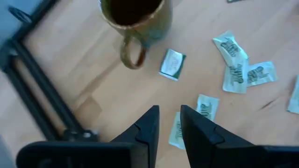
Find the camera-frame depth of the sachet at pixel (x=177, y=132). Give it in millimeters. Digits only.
274
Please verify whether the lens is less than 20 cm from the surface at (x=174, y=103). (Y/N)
N
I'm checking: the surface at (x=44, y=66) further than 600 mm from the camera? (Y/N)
N
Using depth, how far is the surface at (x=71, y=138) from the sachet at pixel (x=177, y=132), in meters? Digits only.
0.21
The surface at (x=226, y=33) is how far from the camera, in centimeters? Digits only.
27
